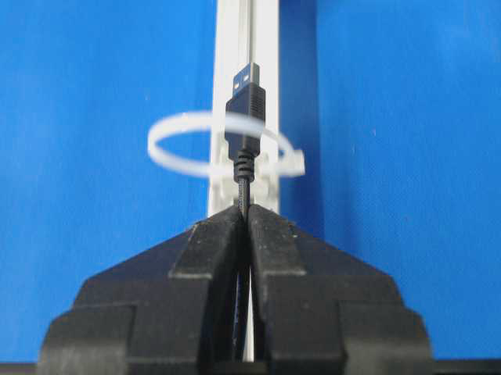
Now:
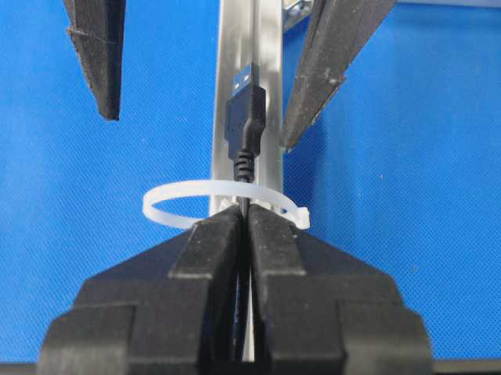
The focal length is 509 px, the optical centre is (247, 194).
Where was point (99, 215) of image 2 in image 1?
[100, 172]
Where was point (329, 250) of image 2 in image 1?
on the gripper
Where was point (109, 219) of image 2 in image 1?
[110, 176]
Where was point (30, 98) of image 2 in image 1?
[30, 61]
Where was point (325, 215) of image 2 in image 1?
[320, 169]
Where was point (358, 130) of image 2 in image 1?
[353, 87]
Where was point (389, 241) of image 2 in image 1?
[383, 193]
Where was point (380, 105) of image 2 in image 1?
[373, 63]
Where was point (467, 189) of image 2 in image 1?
[460, 143]
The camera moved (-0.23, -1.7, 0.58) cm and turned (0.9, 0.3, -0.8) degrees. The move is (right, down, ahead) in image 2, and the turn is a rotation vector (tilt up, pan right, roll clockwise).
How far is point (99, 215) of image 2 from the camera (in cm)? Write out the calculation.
In image 1: (100, 172)
Lens distortion: small
Without the rotation = (100, 172) rotated by (-0.9, -0.3, 0.8) degrees = (97, 178)
Parallax in y = 178 - 215 = -37 px
Pixels from centre = 178 - 194 = -16 px
Depth = (focal length * move down - pixels from centre * move ahead) / parallax = (509 * (-1.7) - (-16) * 0.58) / (-37) = (-865.3 - (-9.28)) / (-37) = -856.02 / (-37) = 23.1 cm
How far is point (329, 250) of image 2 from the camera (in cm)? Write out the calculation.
In image 1: it moves with the camera, so can't triangulate
Estimated depth ~ 11.2 cm
